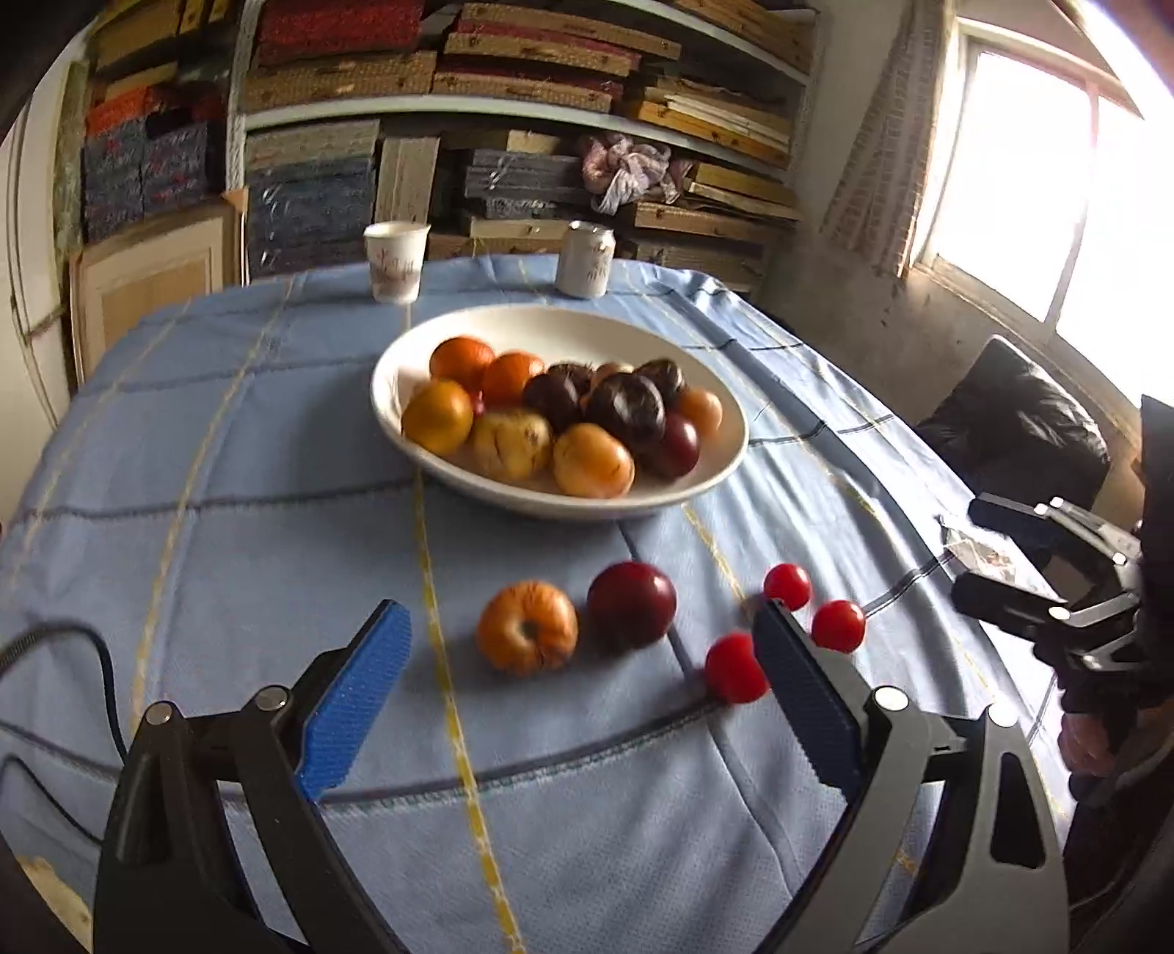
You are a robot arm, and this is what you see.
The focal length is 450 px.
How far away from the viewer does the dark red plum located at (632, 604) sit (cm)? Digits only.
17.8
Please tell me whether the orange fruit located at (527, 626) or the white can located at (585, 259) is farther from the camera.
white can
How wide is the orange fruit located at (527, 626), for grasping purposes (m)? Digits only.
0.041
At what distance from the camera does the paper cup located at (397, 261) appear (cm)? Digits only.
40.2
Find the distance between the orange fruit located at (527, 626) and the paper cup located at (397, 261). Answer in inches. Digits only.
16.1
